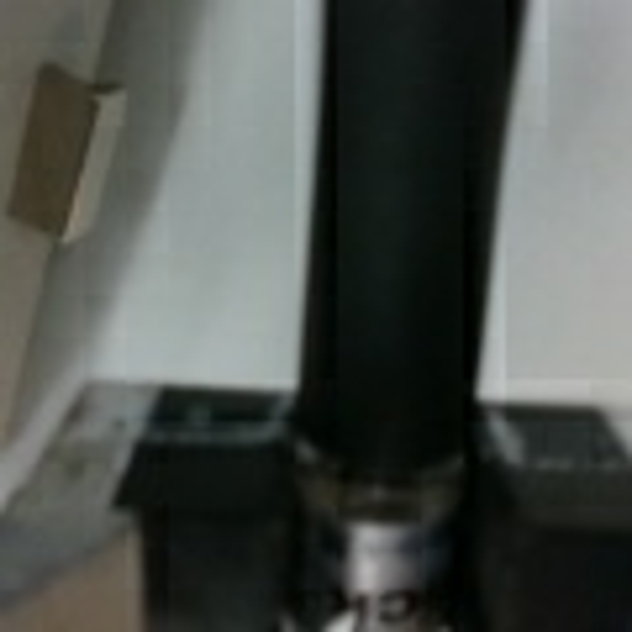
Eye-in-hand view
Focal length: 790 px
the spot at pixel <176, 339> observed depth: 0.23m
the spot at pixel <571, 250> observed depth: 0.21m
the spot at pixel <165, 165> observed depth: 0.21m
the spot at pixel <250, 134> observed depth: 0.21m
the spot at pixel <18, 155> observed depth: 0.17m
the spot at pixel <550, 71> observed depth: 0.20m
